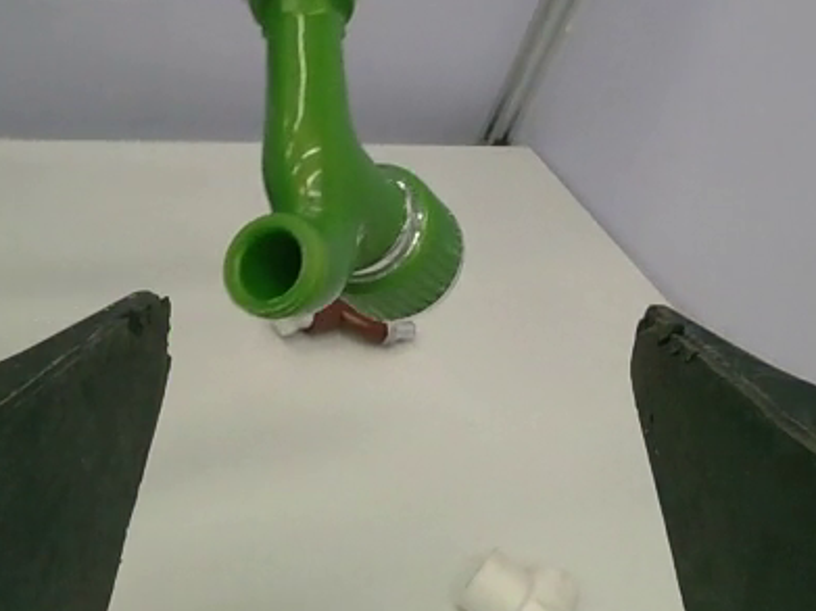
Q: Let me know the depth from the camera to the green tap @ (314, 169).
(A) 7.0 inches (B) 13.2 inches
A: (A) 7.0 inches
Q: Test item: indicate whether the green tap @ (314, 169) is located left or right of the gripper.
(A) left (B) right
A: (A) left
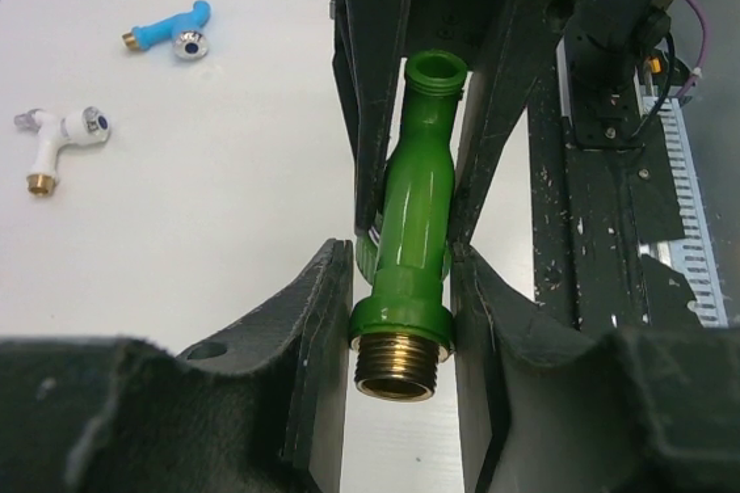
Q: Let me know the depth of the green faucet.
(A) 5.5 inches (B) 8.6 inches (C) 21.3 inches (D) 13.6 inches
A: (A) 5.5 inches
